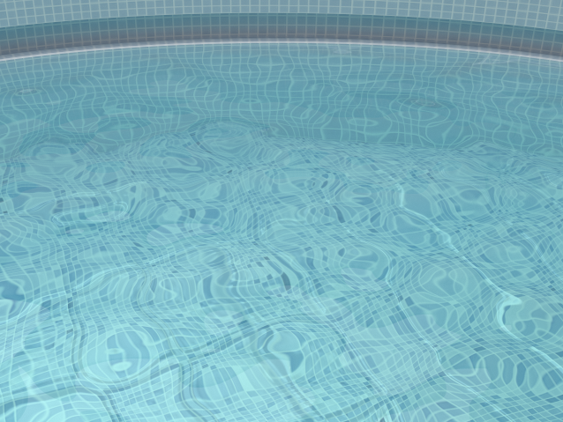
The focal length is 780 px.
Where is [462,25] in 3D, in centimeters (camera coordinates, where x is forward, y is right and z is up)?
(335, 79, 81)

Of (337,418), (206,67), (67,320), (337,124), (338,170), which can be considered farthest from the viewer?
(206,67)

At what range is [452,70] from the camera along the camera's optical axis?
10.2 ft

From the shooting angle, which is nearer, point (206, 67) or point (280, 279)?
point (280, 279)

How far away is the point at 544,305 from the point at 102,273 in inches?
41.3

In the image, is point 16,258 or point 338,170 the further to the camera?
point 338,170

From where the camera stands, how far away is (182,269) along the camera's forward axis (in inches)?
75.4

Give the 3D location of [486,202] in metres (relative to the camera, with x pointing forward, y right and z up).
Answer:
(2.21, 0.59, 0.03)

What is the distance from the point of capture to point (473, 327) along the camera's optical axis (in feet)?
5.69

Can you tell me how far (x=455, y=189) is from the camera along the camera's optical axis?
2270 mm

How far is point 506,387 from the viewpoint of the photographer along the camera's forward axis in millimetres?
1572

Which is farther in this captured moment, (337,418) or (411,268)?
(411,268)

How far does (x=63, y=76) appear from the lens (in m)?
2.97

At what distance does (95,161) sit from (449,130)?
3.80ft

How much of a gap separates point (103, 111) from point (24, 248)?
2.75 feet

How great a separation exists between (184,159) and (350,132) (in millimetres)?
565

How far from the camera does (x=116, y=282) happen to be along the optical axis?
6.13ft

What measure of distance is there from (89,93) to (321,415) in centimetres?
173

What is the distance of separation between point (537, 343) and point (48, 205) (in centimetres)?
132

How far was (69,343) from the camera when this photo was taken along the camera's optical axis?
1.68 metres

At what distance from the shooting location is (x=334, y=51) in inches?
129

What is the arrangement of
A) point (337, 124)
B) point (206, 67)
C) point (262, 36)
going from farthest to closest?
point (262, 36)
point (206, 67)
point (337, 124)

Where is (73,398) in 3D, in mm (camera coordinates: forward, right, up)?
(1543, -401, -364)
